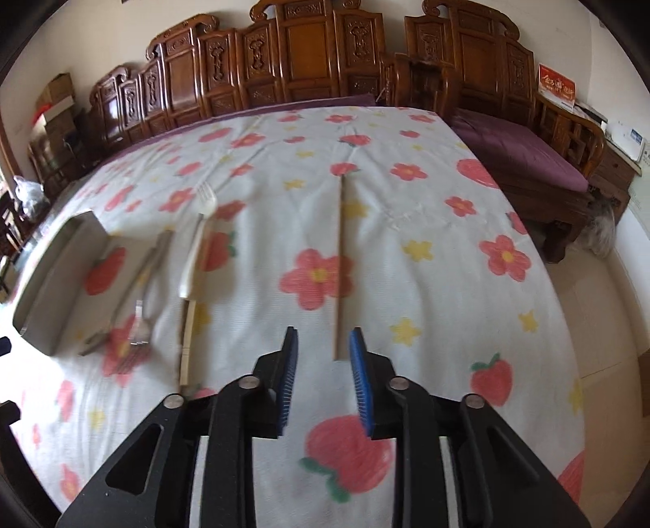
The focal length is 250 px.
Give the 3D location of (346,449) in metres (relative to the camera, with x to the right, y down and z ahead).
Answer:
(0.013, 0.096, 0.113)

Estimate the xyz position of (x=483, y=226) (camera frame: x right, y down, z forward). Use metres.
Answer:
(0.158, -0.047, 0.207)

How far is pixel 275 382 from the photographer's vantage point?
7.9 cm

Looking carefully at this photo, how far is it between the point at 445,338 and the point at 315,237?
0.132 meters

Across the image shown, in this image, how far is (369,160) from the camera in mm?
295

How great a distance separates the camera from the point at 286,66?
848 millimetres

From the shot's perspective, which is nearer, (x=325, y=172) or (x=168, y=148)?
(x=325, y=172)

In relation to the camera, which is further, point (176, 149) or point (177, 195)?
point (176, 149)

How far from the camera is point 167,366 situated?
14.9 centimetres

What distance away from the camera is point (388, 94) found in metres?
0.657

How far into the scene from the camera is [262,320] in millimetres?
168

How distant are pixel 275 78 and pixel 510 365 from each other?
1292 mm

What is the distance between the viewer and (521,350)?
0.429ft

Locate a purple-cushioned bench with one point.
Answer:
(524, 154)

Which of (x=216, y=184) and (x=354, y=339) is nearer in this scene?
(x=354, y=339)

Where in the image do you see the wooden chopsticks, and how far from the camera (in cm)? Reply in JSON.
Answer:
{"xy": [340, 260], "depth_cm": 19.5}

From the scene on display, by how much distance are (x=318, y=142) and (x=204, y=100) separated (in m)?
1.130

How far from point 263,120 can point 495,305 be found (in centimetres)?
53.6

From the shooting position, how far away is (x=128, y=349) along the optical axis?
0.158 meters
